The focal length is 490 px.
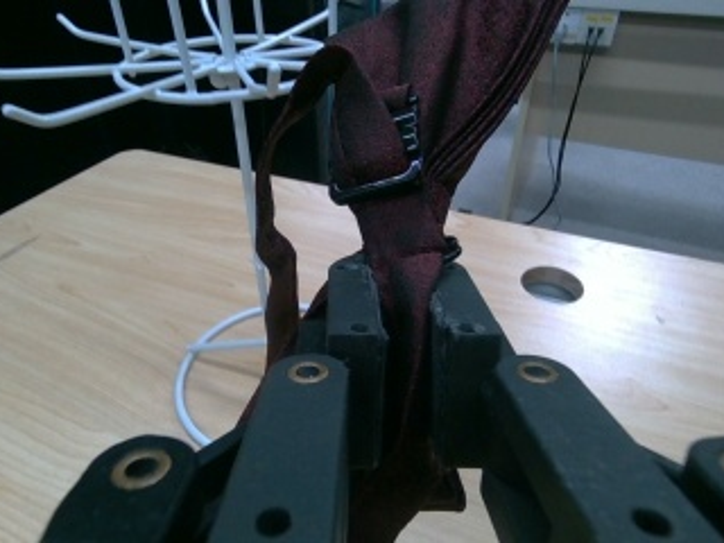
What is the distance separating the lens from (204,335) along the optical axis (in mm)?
359

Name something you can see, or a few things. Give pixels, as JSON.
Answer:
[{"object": "bow tie", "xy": [408, 213]}]

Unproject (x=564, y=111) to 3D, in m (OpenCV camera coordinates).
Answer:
(0.571, -0.450, 1.389)

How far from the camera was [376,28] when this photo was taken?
0.331 ft

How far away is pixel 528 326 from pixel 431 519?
0.550 ft

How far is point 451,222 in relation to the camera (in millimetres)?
486

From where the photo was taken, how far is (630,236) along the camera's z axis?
163.0 centimetres

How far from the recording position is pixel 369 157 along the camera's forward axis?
0.09m

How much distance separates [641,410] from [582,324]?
3.07 inches

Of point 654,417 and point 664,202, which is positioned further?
point 664,202

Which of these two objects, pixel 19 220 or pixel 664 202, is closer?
pixel 19 220

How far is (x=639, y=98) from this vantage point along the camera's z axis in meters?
1.29

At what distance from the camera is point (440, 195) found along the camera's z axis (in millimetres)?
99

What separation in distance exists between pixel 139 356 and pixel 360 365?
322 mm

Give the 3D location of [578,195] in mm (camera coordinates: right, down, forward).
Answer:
(684, -240, 1564)

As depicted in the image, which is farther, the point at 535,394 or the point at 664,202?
the point at 664,202

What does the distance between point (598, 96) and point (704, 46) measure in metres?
0.24

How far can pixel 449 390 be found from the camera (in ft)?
0.25
